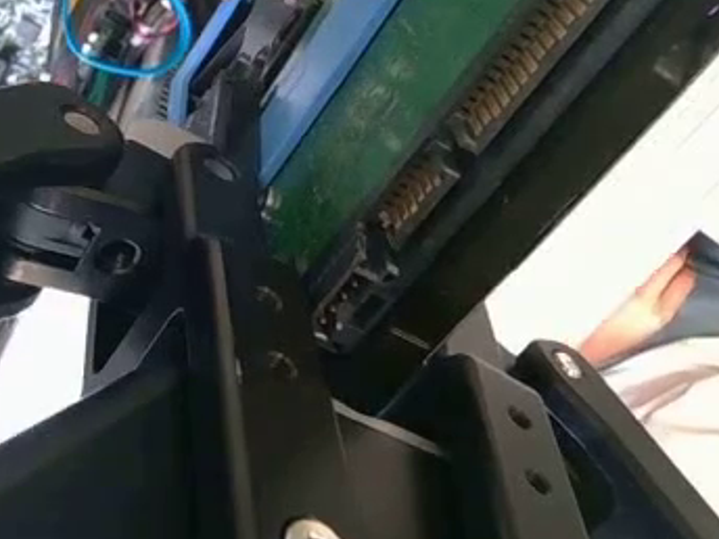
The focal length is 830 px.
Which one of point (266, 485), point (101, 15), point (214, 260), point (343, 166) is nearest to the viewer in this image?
point (266, 485)

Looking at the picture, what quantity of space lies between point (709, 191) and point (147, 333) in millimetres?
501

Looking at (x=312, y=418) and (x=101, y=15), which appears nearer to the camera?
(x=312, y=418)

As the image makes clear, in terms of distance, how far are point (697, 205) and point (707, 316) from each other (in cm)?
44.3

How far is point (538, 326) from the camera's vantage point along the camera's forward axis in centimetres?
59.2

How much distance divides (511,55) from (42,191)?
58mm

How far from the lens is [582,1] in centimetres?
9.0

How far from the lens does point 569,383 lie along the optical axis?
0.120 meters

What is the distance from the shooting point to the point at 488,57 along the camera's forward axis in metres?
0.098

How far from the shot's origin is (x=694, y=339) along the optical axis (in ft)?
3.189

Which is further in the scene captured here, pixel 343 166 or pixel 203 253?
pixel 343 166

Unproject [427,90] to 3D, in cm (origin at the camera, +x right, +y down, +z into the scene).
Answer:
(0.9, -2.3, 10.7)

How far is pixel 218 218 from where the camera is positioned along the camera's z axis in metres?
0.104

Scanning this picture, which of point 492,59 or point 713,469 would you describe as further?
point 713,469

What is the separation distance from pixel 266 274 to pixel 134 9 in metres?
0.320

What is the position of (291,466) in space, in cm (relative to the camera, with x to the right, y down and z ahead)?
(-0.6, 1.7, 7.4)

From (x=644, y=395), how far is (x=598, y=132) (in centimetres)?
95.0

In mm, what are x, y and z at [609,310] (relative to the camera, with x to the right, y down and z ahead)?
(168, 26, 589)

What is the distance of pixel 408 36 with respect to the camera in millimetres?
115

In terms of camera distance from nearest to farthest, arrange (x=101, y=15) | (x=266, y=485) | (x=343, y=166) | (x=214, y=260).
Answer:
(x=266, y=485)
(x=214, y=260)
(x=343, y=166)
(x=101, y=15)

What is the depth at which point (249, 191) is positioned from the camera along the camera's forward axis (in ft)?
0.379

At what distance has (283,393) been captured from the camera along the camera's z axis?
0.265ft

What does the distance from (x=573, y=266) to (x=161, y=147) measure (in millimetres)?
473
